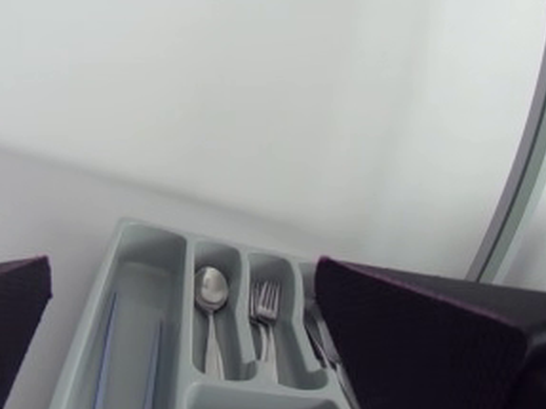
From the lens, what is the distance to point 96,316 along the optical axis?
32.7 centimetres

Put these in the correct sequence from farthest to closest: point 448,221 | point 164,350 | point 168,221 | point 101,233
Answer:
point 448,221, point 168,221, point 101,233, point 164,350

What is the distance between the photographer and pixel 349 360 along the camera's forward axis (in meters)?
0.100

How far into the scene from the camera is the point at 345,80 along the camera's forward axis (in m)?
0.773

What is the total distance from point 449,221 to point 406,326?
0.914 metres

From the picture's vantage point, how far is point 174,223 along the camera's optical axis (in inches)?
26.25

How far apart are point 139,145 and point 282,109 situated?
0.886 feet

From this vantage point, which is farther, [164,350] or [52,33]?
[52,33]

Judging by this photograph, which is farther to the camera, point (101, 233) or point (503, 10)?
point (503, 10)

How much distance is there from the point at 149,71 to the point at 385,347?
0.721m

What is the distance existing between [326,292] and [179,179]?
2.324ft

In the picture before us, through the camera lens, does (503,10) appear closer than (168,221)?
No

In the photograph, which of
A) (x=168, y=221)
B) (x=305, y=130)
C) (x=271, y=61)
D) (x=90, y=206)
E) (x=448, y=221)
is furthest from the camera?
(x=448, y=221)

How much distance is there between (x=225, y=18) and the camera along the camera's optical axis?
70.1 centimetres

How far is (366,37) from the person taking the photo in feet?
2.459

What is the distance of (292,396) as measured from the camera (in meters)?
0.318

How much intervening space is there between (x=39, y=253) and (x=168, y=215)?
0.848 feet

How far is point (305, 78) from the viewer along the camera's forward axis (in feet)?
2.494

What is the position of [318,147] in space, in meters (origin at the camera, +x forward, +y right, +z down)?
(0.810, 0.087, -0.106)

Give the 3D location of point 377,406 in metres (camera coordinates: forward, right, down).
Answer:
(0.088, 0.025, 0.045)

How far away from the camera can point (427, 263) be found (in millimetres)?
945

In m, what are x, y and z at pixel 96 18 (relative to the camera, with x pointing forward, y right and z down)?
(0.664, -0.304, -0.329)

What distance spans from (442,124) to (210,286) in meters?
0.601
